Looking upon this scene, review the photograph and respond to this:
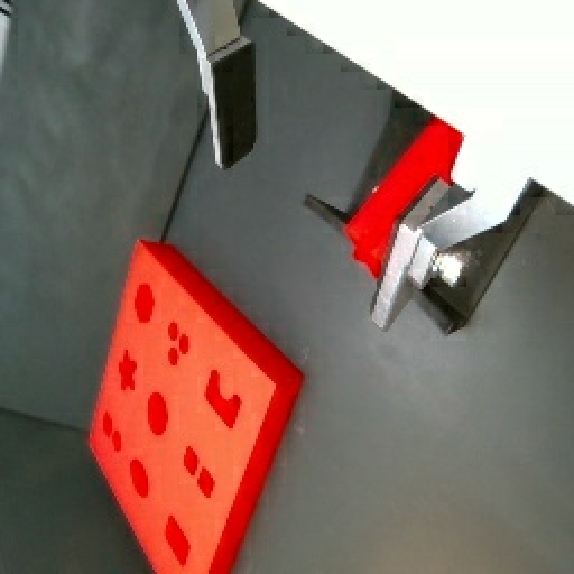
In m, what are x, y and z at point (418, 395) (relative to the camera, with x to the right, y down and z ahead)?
(0.112, 0.064, 0.283)

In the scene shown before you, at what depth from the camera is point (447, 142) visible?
23.6 centimetres

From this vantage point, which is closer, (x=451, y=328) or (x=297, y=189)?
(x=451, y=328)

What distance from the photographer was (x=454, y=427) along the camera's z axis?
0.268 metres

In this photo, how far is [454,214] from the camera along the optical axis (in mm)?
92

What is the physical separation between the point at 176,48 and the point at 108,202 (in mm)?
162

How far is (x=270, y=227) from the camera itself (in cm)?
36.9

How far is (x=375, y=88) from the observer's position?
0.307 metres

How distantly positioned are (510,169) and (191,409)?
13.10 inches

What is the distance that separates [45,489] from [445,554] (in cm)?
49.0

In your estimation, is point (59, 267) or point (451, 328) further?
point (59, 267)

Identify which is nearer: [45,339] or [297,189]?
[297,189]

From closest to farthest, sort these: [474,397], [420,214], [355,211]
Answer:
[420,214]
[474,397]
[355,211]

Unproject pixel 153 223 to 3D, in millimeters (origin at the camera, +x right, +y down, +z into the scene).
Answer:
(-163, -64, 451)

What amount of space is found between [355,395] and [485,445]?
4.04 inches

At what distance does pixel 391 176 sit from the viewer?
0.783 ft

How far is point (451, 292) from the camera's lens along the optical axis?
0.864 ft

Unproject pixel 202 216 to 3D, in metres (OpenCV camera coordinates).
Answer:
(-0.094, -0.067, 0.425)

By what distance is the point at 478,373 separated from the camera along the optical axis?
25.9cm

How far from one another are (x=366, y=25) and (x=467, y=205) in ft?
0.136

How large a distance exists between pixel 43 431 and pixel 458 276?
1.862ft

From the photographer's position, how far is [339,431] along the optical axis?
32.1 cm

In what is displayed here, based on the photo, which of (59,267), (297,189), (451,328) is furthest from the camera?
(59,267)
